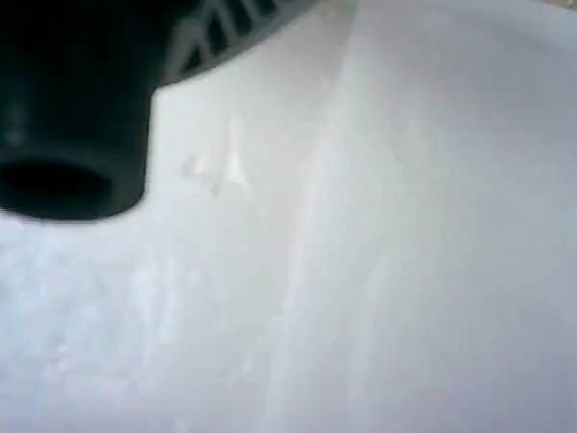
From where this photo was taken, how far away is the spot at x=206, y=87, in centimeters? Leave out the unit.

19

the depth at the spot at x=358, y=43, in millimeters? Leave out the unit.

185

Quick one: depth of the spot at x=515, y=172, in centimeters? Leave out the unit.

21

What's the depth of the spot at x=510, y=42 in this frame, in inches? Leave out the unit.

7

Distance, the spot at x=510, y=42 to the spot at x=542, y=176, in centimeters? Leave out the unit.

6

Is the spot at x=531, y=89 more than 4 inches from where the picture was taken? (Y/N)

Y

